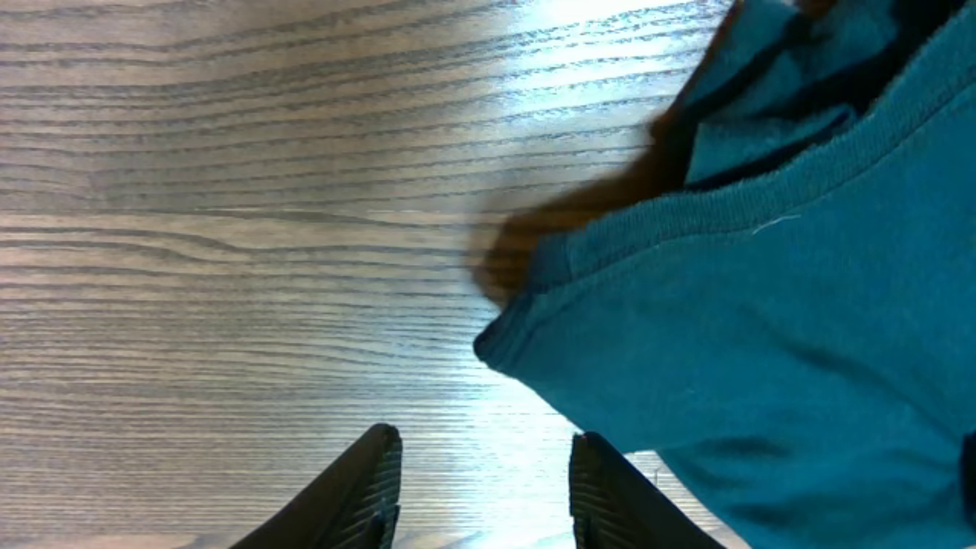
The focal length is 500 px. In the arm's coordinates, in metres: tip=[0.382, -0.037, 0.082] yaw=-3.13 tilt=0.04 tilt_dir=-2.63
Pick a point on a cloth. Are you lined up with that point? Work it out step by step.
Cloth: at (737, 327)
Where the gripper would land: (479, 263)
Offset right in the image ≈ 0.090 m
Offset up in the image ≈ -0.018 m
Image right, in the arm's axes = (cos(yaw), sin(yaw)) = (cos(-3.13), sin(-3.13)) = (-1.000, -0.012)
Image up, in the arm's axes = (-sin(yaw), cos(yaw)) = (0.012, -1.000)
Move = offset right × image right + offset up × image up = 0.090 × (-1.000, -0.012) + (-0.018) × (0.012, -1.000) = (-0.090, 0.017) m
New position = tip + move = (0.382, -0.037) + (-0.090, 0.017) = (0.292, -0.020) m
Distance to move = √((-0.090)² + 0.017²) = 0.092 m
Lined up (within 0.02 m)? 0.092 ≥ 0.02, so no
